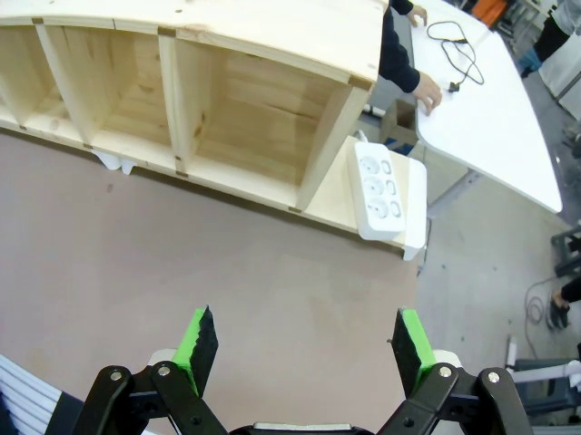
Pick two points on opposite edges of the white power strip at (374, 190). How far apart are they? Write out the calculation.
Actual size ~ 8.1 cm
Edges: (353, 194), (398, 186)
Apparent size = sqrt((398 - 353)**2 + (194 - 186)**2) = 46 px
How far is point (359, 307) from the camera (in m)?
0.542
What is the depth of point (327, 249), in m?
0.572
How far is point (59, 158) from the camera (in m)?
0.527
